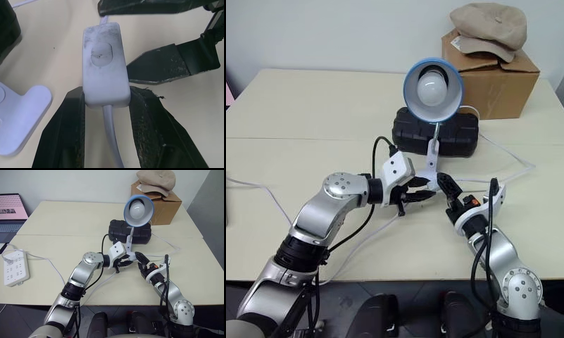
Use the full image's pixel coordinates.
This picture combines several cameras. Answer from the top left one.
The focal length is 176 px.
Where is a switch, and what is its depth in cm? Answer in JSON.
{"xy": [105, 64], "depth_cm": 10.0}
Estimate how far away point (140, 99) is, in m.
0.08
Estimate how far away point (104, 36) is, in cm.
10.9
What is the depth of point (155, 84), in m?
0.12
